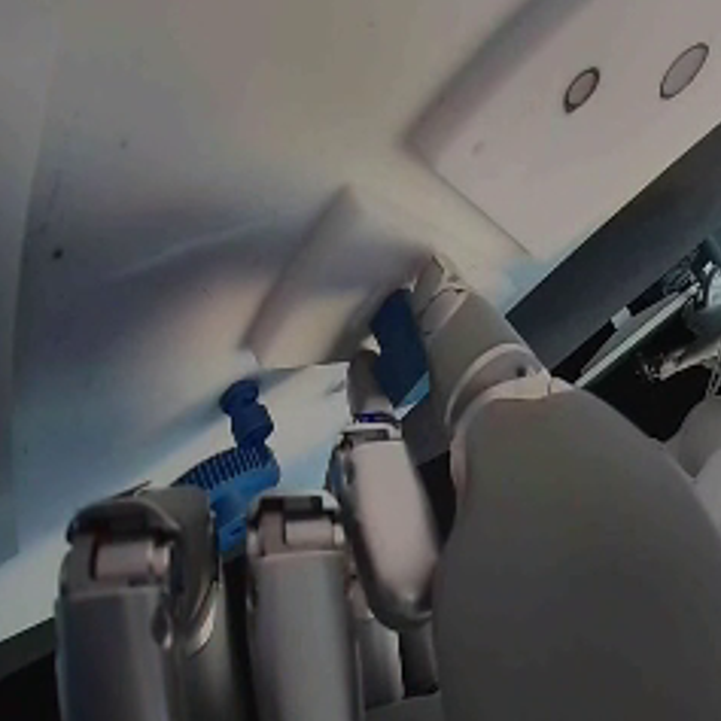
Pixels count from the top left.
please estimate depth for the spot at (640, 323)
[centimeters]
123.7 centimeters
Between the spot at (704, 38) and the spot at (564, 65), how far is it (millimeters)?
61 millimeters
